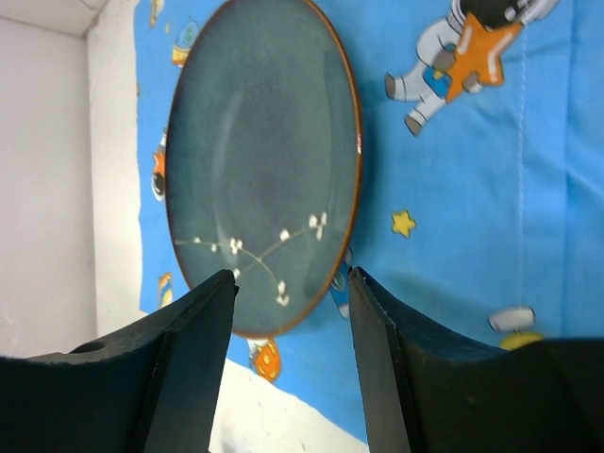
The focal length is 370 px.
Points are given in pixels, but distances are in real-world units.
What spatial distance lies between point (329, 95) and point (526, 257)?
0.113 m

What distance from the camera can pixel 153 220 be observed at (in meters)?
0.415

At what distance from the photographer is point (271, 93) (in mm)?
234

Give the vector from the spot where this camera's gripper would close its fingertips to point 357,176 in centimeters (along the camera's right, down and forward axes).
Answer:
(2.8, -4.2, 1.3)

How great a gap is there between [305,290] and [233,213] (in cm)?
10.1

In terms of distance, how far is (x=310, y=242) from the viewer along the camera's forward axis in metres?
0.209

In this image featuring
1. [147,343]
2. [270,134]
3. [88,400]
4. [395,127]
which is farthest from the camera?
[270,134]

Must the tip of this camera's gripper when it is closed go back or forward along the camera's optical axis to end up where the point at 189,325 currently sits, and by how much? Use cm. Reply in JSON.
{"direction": "back", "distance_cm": 5.9}

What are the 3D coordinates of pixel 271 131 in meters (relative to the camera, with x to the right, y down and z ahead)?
(-0.021, -0.062, 0.239)

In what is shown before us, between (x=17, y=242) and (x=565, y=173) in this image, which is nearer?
(x=565, y=173)

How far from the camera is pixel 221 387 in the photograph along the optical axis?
1.049ft

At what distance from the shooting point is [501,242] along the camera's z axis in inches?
5.68

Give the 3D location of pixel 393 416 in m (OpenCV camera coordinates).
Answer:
(0.017, 0.036, 0.070)

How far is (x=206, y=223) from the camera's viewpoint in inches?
11.64

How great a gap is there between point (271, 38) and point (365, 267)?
0.470 feet

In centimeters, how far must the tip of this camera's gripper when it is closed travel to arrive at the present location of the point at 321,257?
4.9

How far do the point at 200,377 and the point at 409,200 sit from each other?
12.0 centimetres

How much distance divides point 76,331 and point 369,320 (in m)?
0.685

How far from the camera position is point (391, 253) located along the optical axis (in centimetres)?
18.3

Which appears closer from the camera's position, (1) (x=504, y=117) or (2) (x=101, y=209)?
(1) (x=504, y=117)

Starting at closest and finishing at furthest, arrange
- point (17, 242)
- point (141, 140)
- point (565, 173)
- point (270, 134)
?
point (565, 173), point (270, 134), point (141, 140), point (17, 242)

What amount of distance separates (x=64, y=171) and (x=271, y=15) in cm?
54.3

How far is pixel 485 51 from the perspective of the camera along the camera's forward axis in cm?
14.4

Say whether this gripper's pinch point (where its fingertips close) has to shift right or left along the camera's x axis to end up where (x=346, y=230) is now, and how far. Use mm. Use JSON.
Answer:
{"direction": "right", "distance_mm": 25}

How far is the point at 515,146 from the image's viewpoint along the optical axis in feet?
0.455

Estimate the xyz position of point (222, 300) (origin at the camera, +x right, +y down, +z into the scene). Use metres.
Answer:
(-0.026, 0.023, 0.121)
